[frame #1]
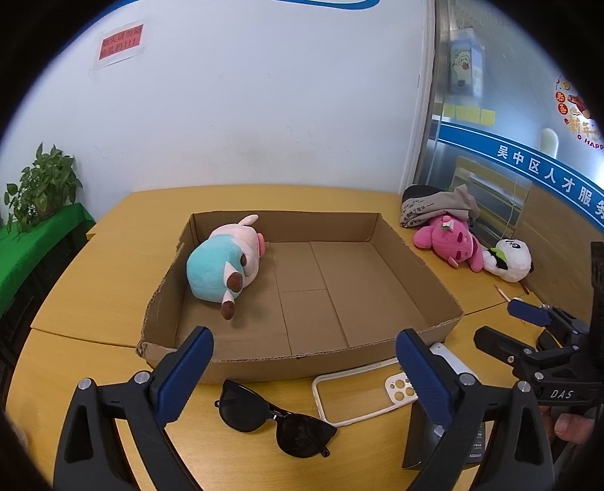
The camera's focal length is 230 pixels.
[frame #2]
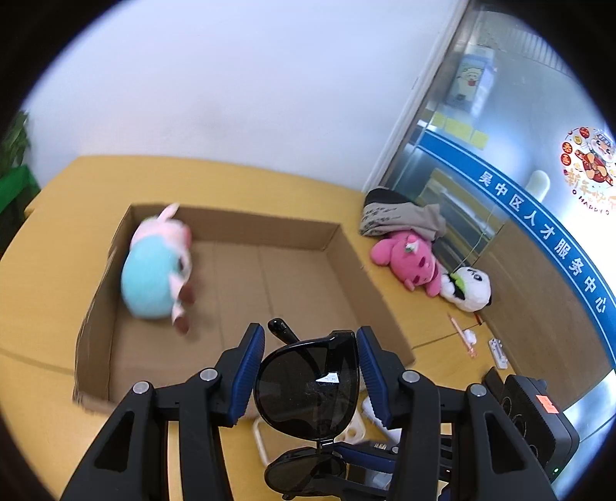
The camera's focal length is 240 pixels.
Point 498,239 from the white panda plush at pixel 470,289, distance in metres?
0.254 m
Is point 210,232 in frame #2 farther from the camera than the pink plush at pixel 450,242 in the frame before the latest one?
nope
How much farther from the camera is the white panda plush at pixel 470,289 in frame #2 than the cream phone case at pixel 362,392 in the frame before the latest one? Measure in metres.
0.335 m
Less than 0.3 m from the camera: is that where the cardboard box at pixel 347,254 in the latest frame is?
nope
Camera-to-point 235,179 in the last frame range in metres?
0.723 m
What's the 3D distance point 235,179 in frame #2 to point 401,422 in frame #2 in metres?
0.794 m
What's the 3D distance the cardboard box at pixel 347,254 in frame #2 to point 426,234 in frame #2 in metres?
0.327 m
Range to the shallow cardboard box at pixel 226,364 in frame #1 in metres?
0.203 m
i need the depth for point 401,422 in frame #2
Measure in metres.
0.061 m
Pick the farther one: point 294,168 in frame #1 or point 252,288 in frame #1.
point 294,168 in frame #1
